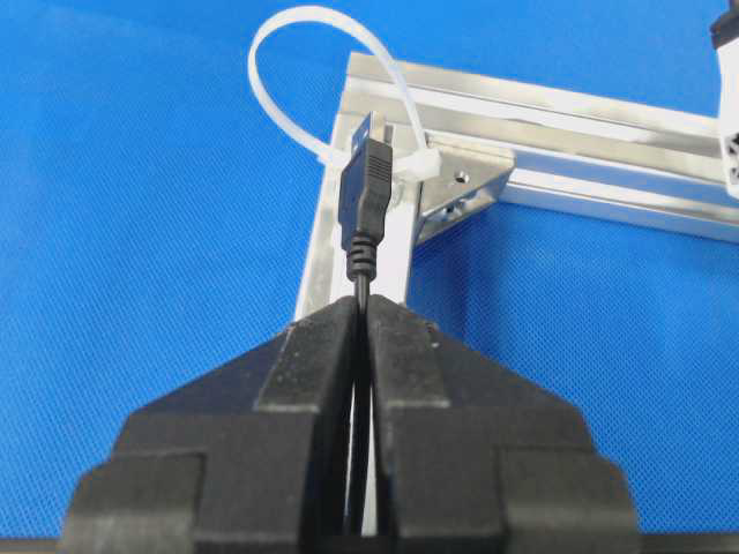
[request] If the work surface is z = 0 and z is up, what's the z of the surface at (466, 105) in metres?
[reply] 0.027
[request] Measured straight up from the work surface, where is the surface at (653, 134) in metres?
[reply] 0.029
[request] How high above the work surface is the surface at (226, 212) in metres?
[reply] 0.000
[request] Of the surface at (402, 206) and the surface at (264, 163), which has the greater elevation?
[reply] surface at (402, 206)
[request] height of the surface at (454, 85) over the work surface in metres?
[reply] 0.029
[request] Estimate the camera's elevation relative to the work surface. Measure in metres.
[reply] 0.202
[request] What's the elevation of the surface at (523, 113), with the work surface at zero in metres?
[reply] 0.027
